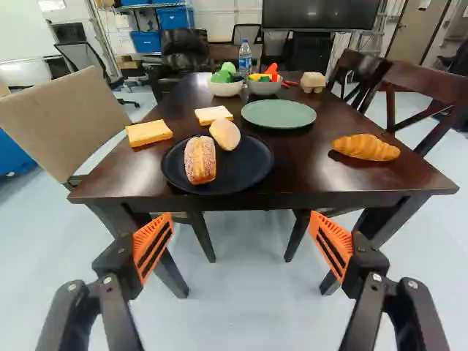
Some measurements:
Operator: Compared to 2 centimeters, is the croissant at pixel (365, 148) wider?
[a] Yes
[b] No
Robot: [a]
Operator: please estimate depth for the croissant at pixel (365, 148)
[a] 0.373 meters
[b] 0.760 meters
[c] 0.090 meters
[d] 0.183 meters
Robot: [a]
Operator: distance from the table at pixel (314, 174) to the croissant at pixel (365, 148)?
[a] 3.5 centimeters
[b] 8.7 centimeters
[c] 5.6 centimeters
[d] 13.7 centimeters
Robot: [d]
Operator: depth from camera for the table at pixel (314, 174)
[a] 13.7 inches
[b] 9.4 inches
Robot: [a]
